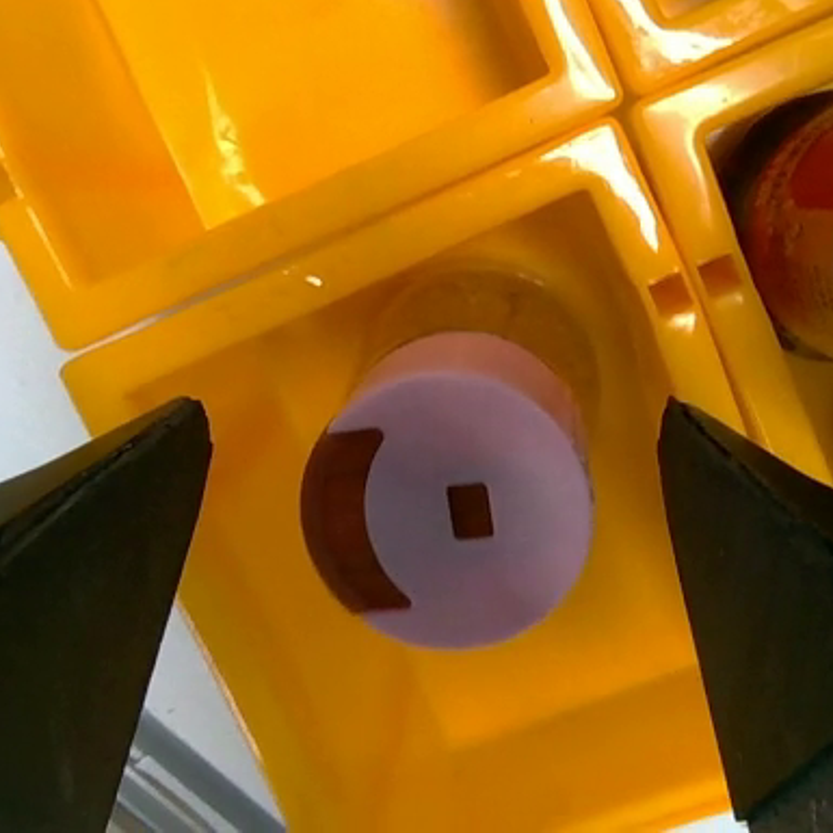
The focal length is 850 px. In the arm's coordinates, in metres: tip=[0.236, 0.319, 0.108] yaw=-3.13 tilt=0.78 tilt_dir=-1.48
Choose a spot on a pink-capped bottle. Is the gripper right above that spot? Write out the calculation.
Pink-capped bottle: pixel (468, 511)
Spot straight below the gripper: (432, 420)
Offset right in the image ≈ 0.008 m
Offset up in the image ≈ -0.008 m
Image right, in the arm's axes = (cos(yaw), sin(yaw)) = (cos(-3.13), sin(-3.13)) = (-1.000, -0.012)
Image up, in the arm's axes = (-sin(yaw), cos(yaw)) = (0.012, -1.000)
Move = offset right × image right + offset up × image up = 0.008 × (-1.000, -0.012) + (-0.008) × (0.012, -1.000) = (-0.008, 0.008) m
Target = tip + move = (0.236, 0.319) + (-0.008, 0.008) = (0.228, 0.327) m
Length of the move = √((-0.008)² + 0.008²) = 0.011 m
Lined up (within 0.02 m)? 0.011 < 0.02, so yes
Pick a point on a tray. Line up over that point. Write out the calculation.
Tray: pixel (314, 11)
Spot straight below the gripper: (432, 420)
Offset right in the image ≈ -0.042 m
Offset up in the image ≈ 0.090 m
Image right, in the arm's axes = (cos(yaw), sin(yaw)) = (cos(-3.13), sin(-3.13)) = (-1.000, -0.012)
Image up, in the arm's axes = (-sin(yaw), cos(yaw)) = (0.012, -1.000)
Move = offset right × image right + offset up × image up = -0.042 × (-1.000, -0.012) + 0.090 × (0.012, -1.000) = (0.043, -0.089) m
Target = tip + move = (0.236, 0.319) + (0.043, -0.089) = (0.279, 0.230) m
Length of the move = √(0.043² + (-0.089)²) = 0.099 m
Lined up before the move (within 0.02 m)? 0.099 ≥ 0.02, so no
